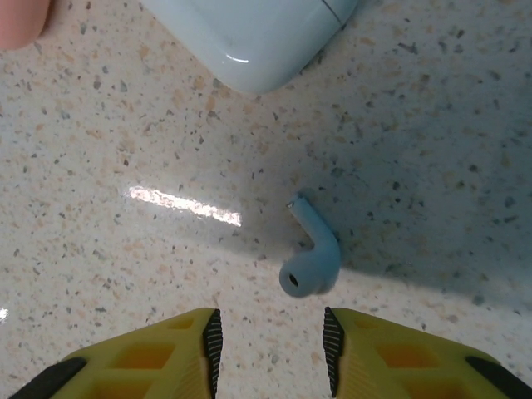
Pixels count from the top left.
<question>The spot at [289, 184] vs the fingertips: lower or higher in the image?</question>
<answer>higher</answer>
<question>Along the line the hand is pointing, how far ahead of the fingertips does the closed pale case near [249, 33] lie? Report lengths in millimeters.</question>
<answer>14mm</answer>
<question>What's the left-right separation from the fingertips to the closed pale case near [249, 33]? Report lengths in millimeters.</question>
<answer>5mm to the left</answer>
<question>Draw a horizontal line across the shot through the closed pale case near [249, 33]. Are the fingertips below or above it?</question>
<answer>below</answer>
